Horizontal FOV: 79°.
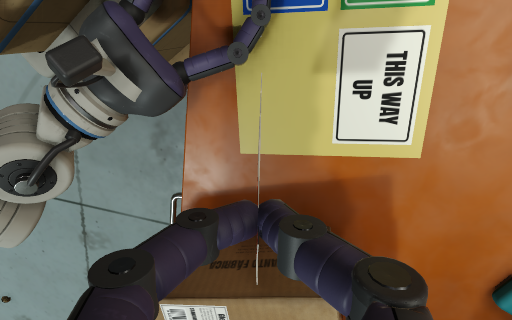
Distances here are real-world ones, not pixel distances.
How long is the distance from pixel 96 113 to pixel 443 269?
36.8cm

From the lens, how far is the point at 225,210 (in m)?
0.12

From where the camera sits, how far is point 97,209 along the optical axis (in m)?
1.50

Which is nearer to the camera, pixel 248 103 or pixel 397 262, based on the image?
pixel 397 262

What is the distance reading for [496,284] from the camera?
32.5 centimetres

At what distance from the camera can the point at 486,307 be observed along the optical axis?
1.108ft

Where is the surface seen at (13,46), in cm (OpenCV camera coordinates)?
(-38.4, -18.0, 48.9)

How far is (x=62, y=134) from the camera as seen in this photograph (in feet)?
0.79

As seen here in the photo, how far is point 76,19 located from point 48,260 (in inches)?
64.88

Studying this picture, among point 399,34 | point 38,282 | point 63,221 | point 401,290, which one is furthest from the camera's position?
point 38,282

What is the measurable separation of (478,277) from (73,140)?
0.41m

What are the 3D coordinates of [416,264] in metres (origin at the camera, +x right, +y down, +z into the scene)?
(0.172, 0.112, 0.331)

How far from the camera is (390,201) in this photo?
1.010ft

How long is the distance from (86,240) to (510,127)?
1.78 metres

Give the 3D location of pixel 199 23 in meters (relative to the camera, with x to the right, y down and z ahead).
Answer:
(-0.050, -0.120, 0.272)

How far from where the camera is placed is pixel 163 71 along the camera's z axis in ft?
0.79

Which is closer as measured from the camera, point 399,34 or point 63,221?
point 399,34

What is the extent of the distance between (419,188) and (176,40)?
705mm

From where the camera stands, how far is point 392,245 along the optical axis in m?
0.33

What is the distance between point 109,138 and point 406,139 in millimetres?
1310

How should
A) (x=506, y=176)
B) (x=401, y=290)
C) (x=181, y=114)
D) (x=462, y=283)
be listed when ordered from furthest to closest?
(x=181, y=114), (x=462, y=283), (x=506, y=176), (x=401, y=290)

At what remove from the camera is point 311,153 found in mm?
301

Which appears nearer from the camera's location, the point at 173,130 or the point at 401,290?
the point at 401,290
